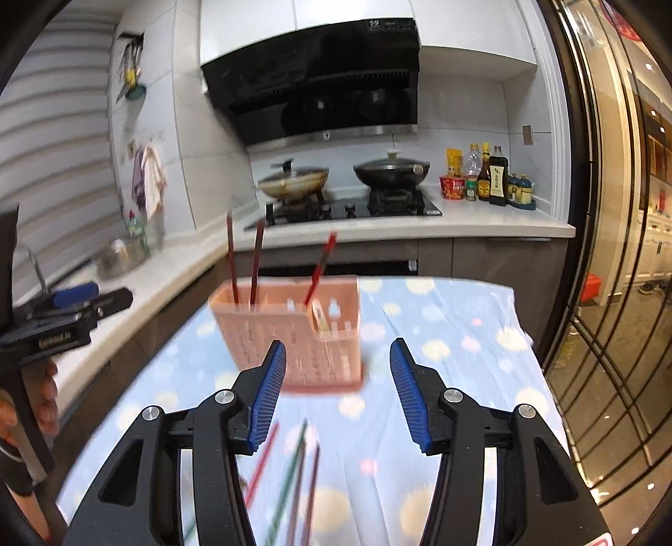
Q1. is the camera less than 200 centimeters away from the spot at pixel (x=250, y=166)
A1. yes

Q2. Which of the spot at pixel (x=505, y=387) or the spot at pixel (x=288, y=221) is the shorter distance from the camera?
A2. the spot at pixel (x=505, y=387)

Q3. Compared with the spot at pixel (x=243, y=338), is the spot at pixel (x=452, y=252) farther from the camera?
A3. yes

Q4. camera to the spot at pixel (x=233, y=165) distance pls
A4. approx. 113.9 centimeters

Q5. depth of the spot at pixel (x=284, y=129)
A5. approx. 111.5 centimeters

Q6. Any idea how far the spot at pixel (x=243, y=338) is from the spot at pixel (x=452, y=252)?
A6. approx. 72.0 centimeters

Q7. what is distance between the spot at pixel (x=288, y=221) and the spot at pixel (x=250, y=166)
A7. approx. 60.2 centimeters

